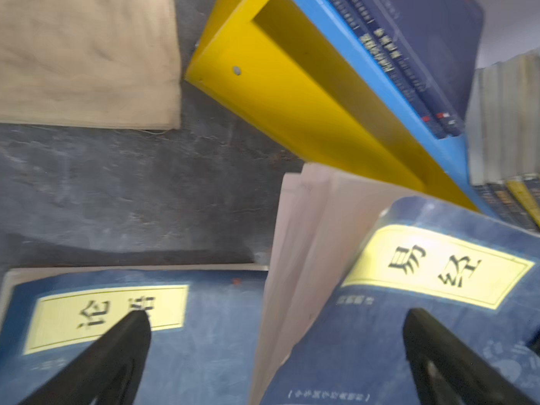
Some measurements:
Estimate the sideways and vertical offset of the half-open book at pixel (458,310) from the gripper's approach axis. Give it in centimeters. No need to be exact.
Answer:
right by 9 centimeters; down by 2 centimeters
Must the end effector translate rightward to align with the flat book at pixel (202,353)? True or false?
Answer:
false
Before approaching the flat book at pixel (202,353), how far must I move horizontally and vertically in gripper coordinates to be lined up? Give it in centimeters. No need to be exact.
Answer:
left by 5 centimeters; down by 12 centimeters
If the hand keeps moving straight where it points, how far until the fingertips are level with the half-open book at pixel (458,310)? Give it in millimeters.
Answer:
23 millimeters
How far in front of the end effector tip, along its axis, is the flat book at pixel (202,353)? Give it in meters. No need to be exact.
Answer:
0.06 meters
